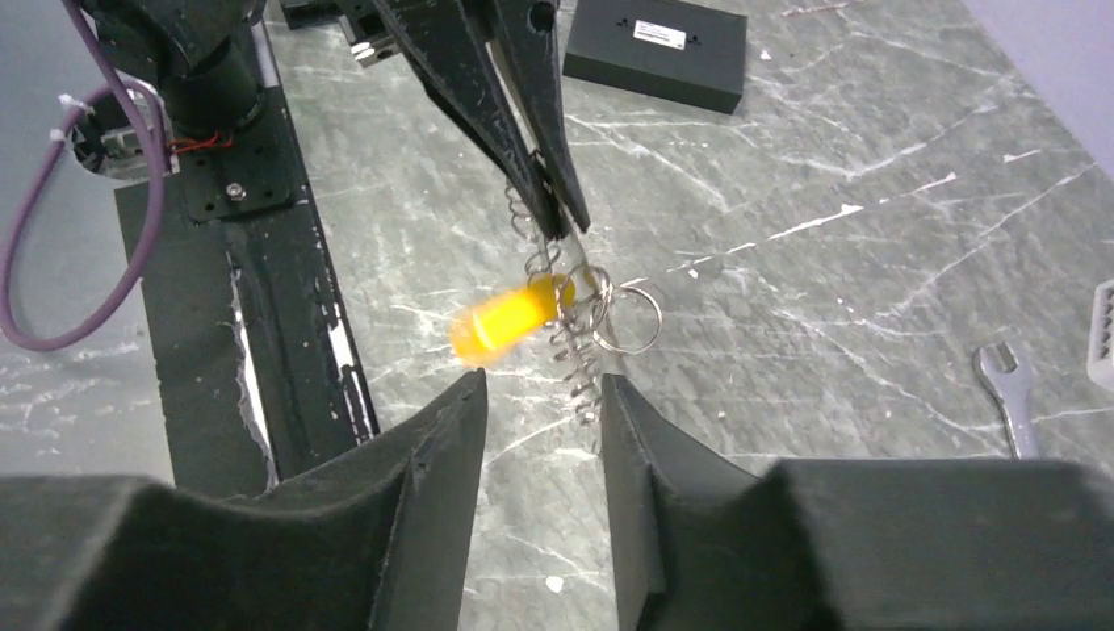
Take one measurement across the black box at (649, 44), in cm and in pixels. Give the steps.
Actual size ≈ 15.6 cm
Opposite edges: (571, 26), (743, 66)
Size in the image = √((743 − 571)² + (66 − 26)²) = 177 px
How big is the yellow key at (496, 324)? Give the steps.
Actual size ≈ 4.7 cm
Opposite edges: (456, 353), (565, 276)
Size in the image = √((565 − 456)² + (353 − 276)²) = 133 px
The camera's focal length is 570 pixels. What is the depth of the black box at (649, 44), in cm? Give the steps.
Distance = focal length × actual size ÷ size in the image = 570 × 15.6 ÷ 177 = 50.2 cm
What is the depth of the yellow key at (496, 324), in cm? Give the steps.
Distance = focal length × actual size ÷ size in the image = 570 × 4.7 ÷ 133 = 20.1 cm
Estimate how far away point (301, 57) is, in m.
0.478
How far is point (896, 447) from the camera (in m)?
0.413
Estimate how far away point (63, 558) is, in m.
0.031
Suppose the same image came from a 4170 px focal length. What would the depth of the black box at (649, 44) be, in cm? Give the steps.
Distance = focal length × actual size ÷ size in the image = 4170 × 15.6 ÷ 177 = 367.5 cm
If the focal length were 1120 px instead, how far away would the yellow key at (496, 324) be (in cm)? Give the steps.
Distance = focal length × actual size ÷ size in the image = 1120 × 4.7 ÷ 133 = 39.6 cm
